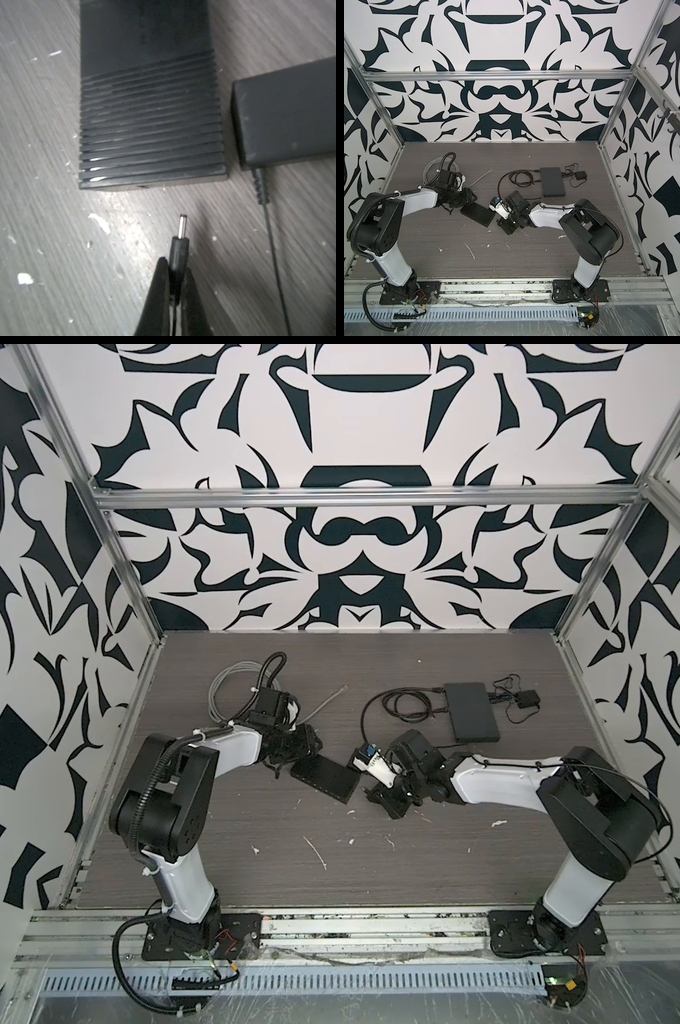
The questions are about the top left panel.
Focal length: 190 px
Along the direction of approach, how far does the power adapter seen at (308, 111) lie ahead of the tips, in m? The approach depth from the fingertips to the power adapter seen at (308, 111) is about 0.011 m.
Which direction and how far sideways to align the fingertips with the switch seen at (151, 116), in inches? Laterally, the switch seen at (151, 116) lies away from the gripper tips by 0.6 in left.
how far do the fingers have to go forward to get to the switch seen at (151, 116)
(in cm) Ignoring sideways offset, the switch seen at (151, 116) is ahead of the fingertips along the gripper's axis by 3.0 cm.
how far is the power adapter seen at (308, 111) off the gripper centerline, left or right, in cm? To be in line with the power adapter seen at (308, 111), the fingertips should slide 4.8 cm right.
